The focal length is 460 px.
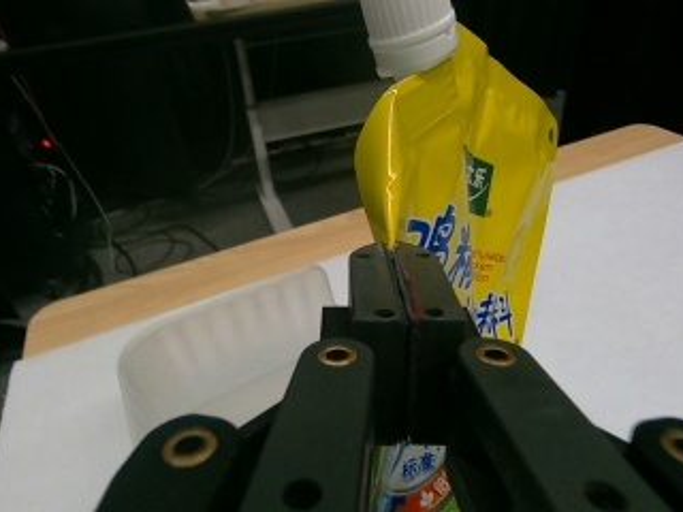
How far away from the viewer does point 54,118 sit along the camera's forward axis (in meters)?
1.543

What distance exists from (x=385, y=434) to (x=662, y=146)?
65.1cm

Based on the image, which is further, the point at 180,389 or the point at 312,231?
the point at 312,231

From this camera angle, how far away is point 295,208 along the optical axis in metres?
1.680

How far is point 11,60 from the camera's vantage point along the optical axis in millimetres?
803

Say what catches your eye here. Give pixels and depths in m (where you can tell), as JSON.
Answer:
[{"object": "cap", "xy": [410, 33]}, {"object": "pouch", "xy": [472, 182]}, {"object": "white tray", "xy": [220, 342], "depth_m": 0.273}]

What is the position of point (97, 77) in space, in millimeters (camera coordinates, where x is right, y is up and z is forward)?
(-770, 562, 1455)

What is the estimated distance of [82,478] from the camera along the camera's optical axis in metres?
0.284

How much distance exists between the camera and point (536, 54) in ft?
6.611

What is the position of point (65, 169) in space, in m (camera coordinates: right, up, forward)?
(-0.971, 0.304, 1.623)

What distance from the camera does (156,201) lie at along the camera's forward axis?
69.75 inches

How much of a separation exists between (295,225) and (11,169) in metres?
0.824

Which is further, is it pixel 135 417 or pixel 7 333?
pixel 7 333

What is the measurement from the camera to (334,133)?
6.716ft

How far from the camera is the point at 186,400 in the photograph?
0.895 ft

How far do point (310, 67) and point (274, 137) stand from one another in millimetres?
267

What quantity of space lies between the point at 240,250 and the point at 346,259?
0.399ft

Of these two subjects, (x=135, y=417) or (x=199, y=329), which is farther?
(x=199, y=329)
